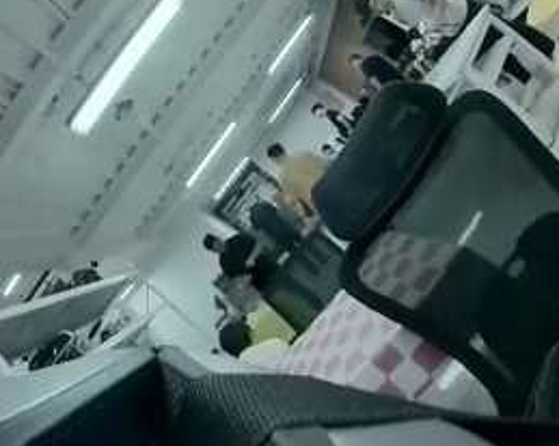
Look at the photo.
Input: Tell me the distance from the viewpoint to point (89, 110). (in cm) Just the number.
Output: 180.7
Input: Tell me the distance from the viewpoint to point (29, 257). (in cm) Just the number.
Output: 257.1
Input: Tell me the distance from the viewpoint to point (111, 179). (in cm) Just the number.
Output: 342.2
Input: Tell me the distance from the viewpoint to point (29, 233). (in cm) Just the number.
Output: 257.2
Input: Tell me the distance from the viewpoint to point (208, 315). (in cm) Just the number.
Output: 473.1
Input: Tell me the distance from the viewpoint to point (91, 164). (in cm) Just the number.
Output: 285.7
